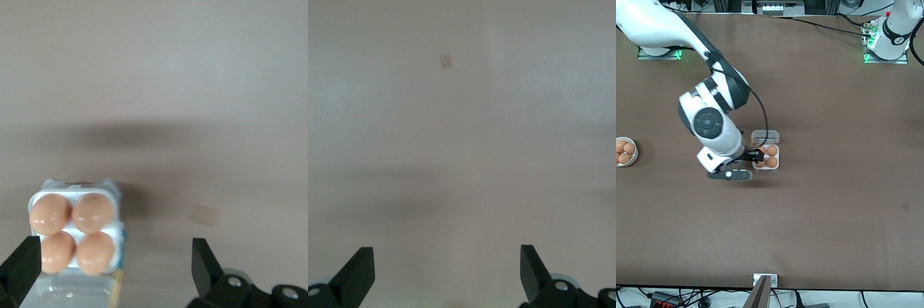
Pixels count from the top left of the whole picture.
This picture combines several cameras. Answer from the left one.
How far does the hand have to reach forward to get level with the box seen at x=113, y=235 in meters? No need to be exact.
0.11m
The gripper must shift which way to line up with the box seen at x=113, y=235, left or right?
left
